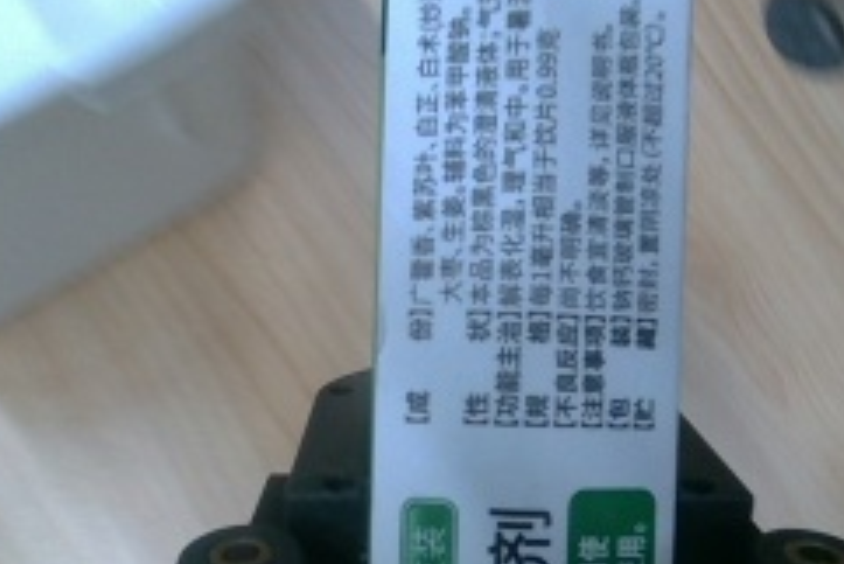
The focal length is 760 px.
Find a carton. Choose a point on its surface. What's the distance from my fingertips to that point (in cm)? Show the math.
Where the fingertips would meet: pixel (468, 443), depth ≈ 11.2 cm
Carton: pixel (527, 243), depth ≈ 7.2 cm
Forward = object depth - fingertip depth = 7.2 - 11.2 = -4.0 cm
Right of the fingertips ≈ 0.2 cm
Down from the fingertips ≈ -2.1 cm
Distance = √(forward² + right² + down²) = √((-4.0)² + 0.2² + (-2.1)²) = 4.5 cm
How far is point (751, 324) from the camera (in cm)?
30.0
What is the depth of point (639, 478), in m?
0.072
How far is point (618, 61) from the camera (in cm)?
7.1
